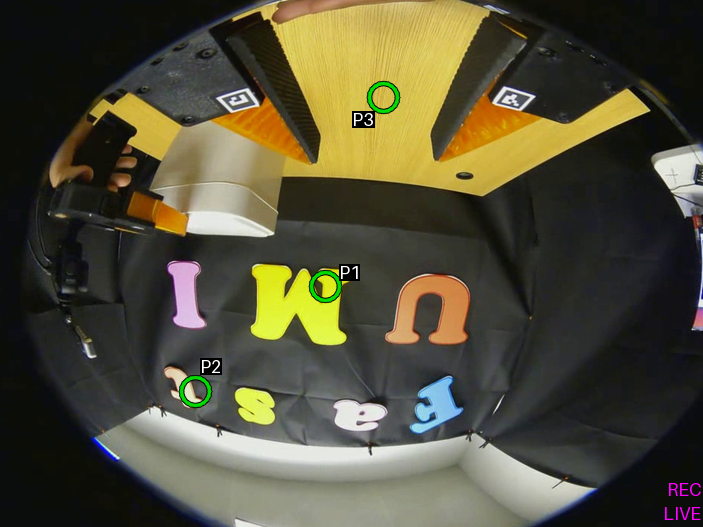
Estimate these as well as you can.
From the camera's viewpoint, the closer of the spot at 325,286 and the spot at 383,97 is the spot at 383,97.
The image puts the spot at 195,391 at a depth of 77 cm.
